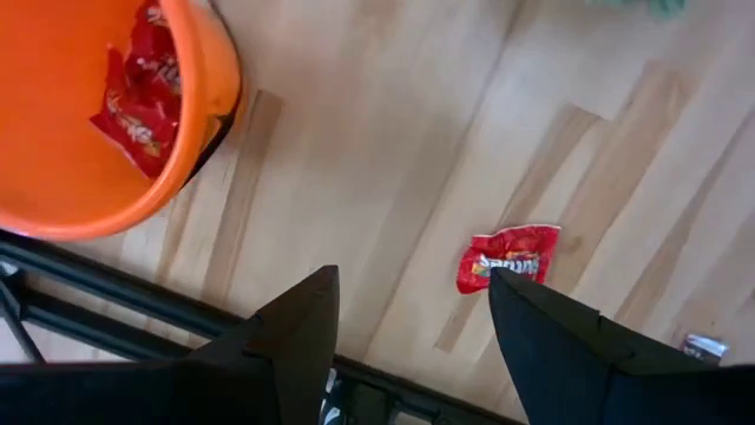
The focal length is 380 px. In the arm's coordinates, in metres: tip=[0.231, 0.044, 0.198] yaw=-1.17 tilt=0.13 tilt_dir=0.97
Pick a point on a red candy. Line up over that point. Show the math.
Red candy: at (517, 249)
Going straight down, the gripper lands at: (412, 179)
Error right in the picture ≈ 0.085 m
Error up in the picture ≈ -0.054 m
Picture right, in the arm's axes = (cos(yaw), sin(yaw)) = (cos(-1.17), sin(-1.17)) = (0.390, -0.921)
Picture up, in the arm's axes = (-sin(yaw), cos(yaw)) = (0.921, 0.390)
Move = error right · picture right + error up · picture up = 0.085 · (0.390, -0.921) + (-0.054) · (0.921, 0.390) = (-0.017, -0.099) m
New position = tip + move = (0.231, 0.044) + (-0.017, -0.099) = (0.214, -0.055) m
Length of the move = √((-0.017)² + (-0.099)²) = 0.100 m
Lined up before the move (within 0.02 m)? 0.100 ≥ 0.02, so no
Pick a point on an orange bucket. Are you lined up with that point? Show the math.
Orange bucket: at (77, 195)
Going straight down, the gripper lands at: (412, 179)
Error right in the picture ≈ -0.201 m
Error up in the picture ≈ 0.005 m, ignoring height (the point only appears below the landing spot because of the viewpoint)
Picture right, in the arm's axes = (cos(yaw), sin(yaw)) = (cos(-1.17), sin(-1.17)) = (0.390, -0.921)
Picture up, in the arm's axes = (-sin(yaw), cos(yaw)) = (0.921, 0.390)
Move = error right · picture right + error up · picture up = -0.201 · (0.390, -0.921) + 0.005 · (0.921, 0.390) = (-0.074, 0.187) m
New position = tip + move = (0.231, 0.044) + (-0.074, 0.187) = (0.157, 0.231) m
Length of the move = √((-0.074)² + 0.187²) = 0.201 m
Lined up (within 0.02 m)? 0.201 ≥ 0.02, so no
